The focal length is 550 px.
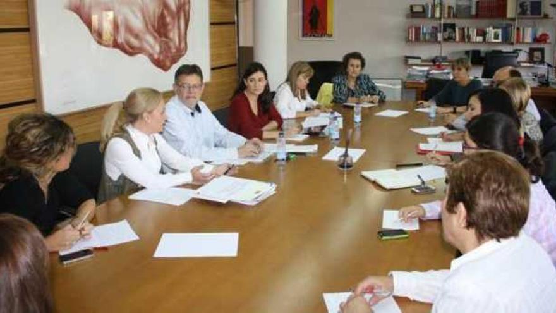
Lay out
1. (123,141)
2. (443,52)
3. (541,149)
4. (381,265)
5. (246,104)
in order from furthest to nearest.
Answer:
(443,52) → (246,104) → (541,149) → (123,141) → (381,265)

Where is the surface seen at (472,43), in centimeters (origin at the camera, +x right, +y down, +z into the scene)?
(270, -156, 769)

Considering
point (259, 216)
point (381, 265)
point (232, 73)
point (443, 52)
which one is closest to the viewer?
point (381, 265)

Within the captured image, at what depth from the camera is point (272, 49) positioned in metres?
6.60

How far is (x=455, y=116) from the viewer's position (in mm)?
4938

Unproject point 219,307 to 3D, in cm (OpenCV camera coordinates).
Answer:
(-17, 43, 160)

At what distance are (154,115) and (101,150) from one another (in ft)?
1.15

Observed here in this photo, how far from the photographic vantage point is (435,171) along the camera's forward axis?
3.07m

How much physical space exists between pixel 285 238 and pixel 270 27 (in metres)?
4.79

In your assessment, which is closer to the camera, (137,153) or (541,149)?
(137,153)

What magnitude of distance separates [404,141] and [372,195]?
4.45 ft

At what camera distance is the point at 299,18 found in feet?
27.5

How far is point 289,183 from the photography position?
9.44 feet

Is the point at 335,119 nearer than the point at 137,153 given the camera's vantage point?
No

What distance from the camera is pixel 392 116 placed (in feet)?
16.4

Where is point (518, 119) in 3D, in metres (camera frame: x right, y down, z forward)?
(1.29, -0.20, 2.98)

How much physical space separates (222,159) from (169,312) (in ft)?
6.26

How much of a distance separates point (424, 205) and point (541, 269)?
97 cm

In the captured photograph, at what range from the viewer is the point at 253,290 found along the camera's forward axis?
1704 mm

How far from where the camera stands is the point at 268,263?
1901mm

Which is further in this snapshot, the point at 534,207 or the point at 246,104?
the point at 246,104

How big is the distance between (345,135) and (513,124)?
1.83 meters

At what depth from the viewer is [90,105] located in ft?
13.5
